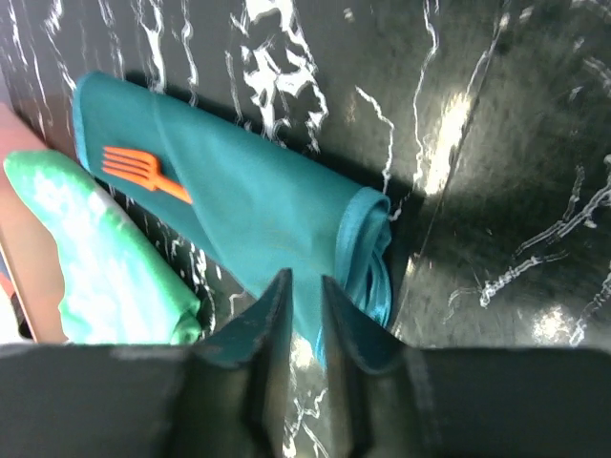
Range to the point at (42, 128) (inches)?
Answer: Roughly 17.4 inches.
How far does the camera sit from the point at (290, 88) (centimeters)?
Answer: Around 16.4 centimeters.
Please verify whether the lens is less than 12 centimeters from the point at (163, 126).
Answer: No.
